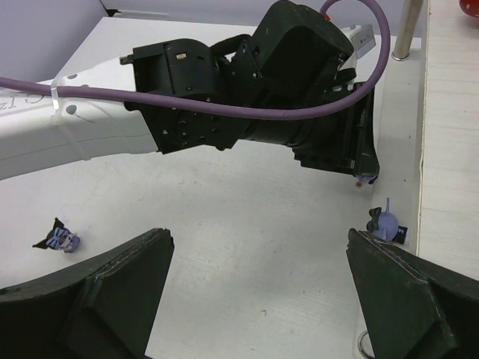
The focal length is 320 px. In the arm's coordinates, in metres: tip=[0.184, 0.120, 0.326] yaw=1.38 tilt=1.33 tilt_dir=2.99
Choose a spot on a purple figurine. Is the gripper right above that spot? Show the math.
Purple figurine: pixel (383, 224)
Going straight down, the gripper lands at: (296, 295)
Offset right in the image: about 0.110 m
Offset up in the image: about 0.064 m
Image right, in the arm's axes = (cos(yaw), sin(yaw)) = (cos(1.38), sin(1.38)) = (0.190, 0.982)
Image up, in the arm's axes = (-sin(yaw), cos(yaw)) = (-0.982, 0.190)
Move = offset right * image right + offset up * image up = 0.110 * (0.190, 0.982) + 0.064 * (-0.982, 0.190) = (-0.042, 0.120) m
Goal = tip + move = (0.184, 0.120) + (-0.042, 0.120) = (0.142, 0.240) m
Distance to move = sqrt((-0.042)^2 + 0.120^2) = 0.127 m
Lined up (within 0.02 m)? 0.127 >= 0.02, so no
